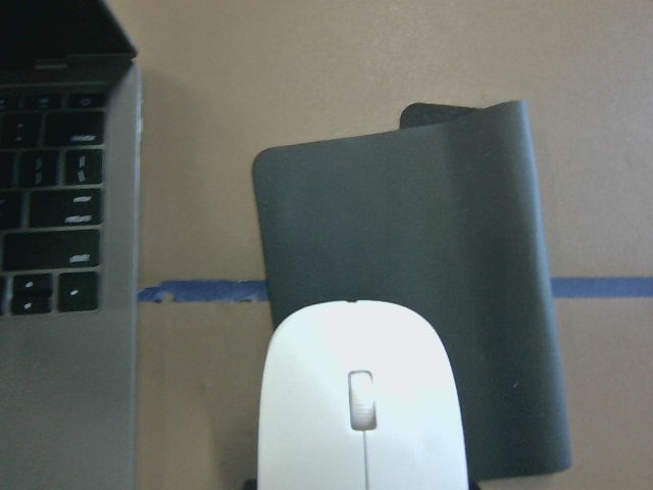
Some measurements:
From where the camera is, is the point at (254,103) the more distant one compared to the point at (365,324)? Yep
How far does the point at (162,461) sit from the point at (365,324)? Give it in cm. Number only. 11.9
What's the z-distance of the point at (333,256) from the camera? Give it in cm. Number only. 21.6
Camera distance of the point at (186,351)? Give it in cm. Number only. 20.5
How far is the point at (609,476) from the point at (272,306)? Give it in cm. Number only. 16.7
How far back from the lens is the point at (609,476)? Give it in cm. Number only. 20.9
